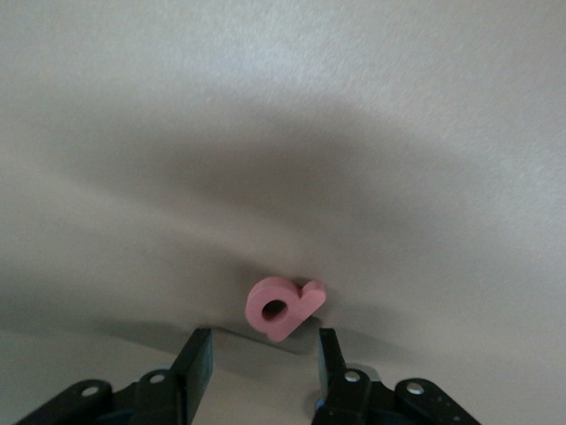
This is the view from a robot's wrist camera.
| pixel 199,110 camera distance (centimetres) | 12.5 |
| estimated depth of the tabletop at 283,132 (centimetres) | 12.9 |
| pixel 345,367 vs pixel 360,270 farther | pixel 360,270 |
| pixel 119,405 distance to camera (centimetres) | 10.7 |
| straight-line distance the tabletop at 283,132 to pixel 199,110 (centimetres) | 3.2 |
